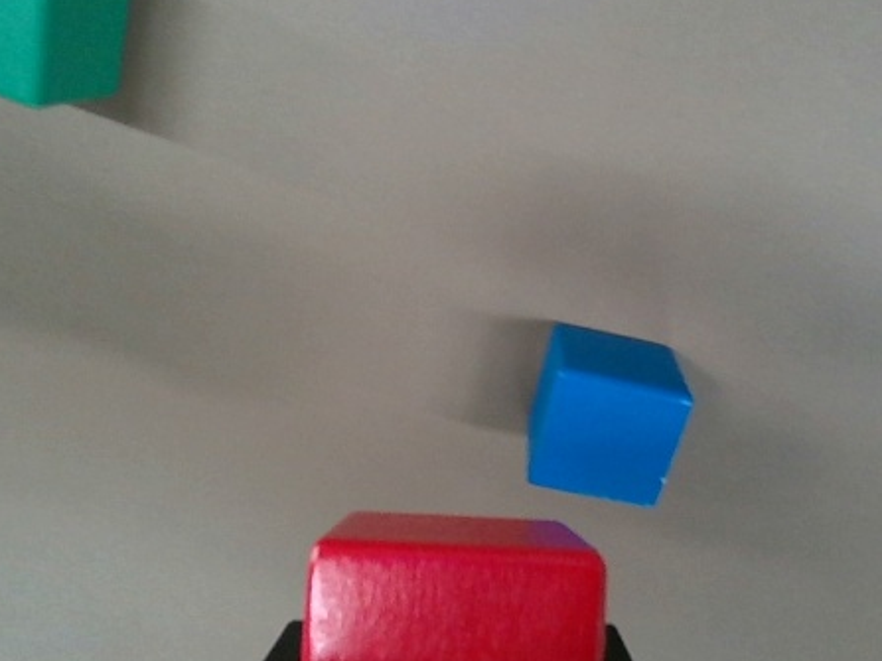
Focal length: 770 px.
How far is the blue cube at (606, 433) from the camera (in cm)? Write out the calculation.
True span ≈ 6.2 cm
Opposite edges: (593, 495), (627, 338)
Apparent span = √((627 − 593)² + (495 − 338)²) = 161 px
Distance from the camera = focal length × true span ÷ apparent span = 770 × 6.2 ÷ 161 = 29.7 cm
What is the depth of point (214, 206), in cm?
28.7
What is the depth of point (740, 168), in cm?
27.8
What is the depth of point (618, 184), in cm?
28.2
